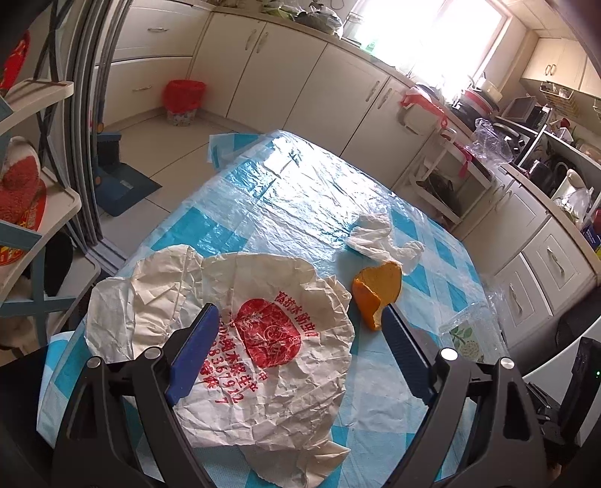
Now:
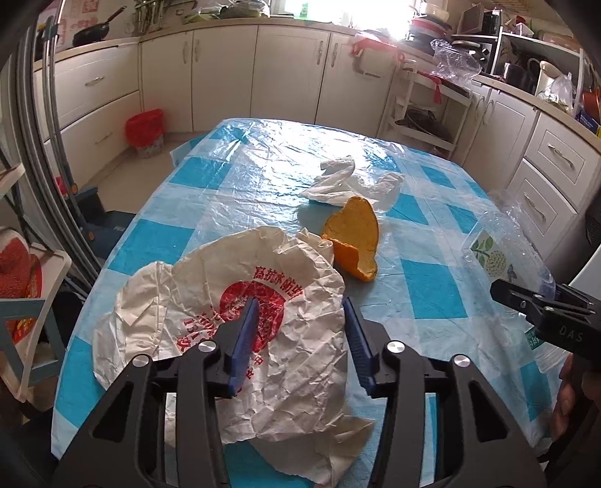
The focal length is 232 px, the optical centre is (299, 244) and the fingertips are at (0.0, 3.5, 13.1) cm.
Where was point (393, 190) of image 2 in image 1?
[415, 258]
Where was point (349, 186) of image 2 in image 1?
[381, 244]
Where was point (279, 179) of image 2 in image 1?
[324, 215]
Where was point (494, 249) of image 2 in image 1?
[471, 339]
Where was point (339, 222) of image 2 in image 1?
[371, 275]
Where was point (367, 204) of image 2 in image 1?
[399, 269]
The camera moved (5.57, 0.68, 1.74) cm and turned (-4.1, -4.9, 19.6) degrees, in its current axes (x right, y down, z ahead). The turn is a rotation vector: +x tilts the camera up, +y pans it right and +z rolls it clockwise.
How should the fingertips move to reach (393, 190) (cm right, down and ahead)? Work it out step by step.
Same point in image 1: (415, 258)
Lens distortion: too large to triangulate
Estimated depth: about 21.7 cm
Right of the camera: about 9.6 cm
Down from the camera: about -5.5 cm
Offset = (right, down, depth) - fingertips = (9.6, -5.5, 21.7) - (0.0, 3.5, 13.1) = (9.6, -9.0, 8.6) cm
Between the fingers? no
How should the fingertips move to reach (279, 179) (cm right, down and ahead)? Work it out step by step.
Same point in image 1: (324, 215)
Lens distortion: small
Without the rotation = (324, 215) rotated by (4.1, 4.9, -19.6) degrees = (330, 188)
Parallax in x = 330 - 279 = 51 px
Pixels from centre = 330 - 299 = 31 px
Depth = (focal length * move right - pixels from centre * move ahead) / parallax = (232 * 5.57 - 31 * 1.74) / 51 = (1292.24 - 53.94) / 51 = 1238.3 / 51 = 24.3 cm
Right of the camera: about -2.2 cm
Down from the camera: about -7.0 cm
Offset = (right, down, depth) - fingertips = (-2.2, -7.0, 24.3) - (0.0, 3.5, 13.1) = (-2.2, -10.5, 11.2) cm
Between the fingers? no
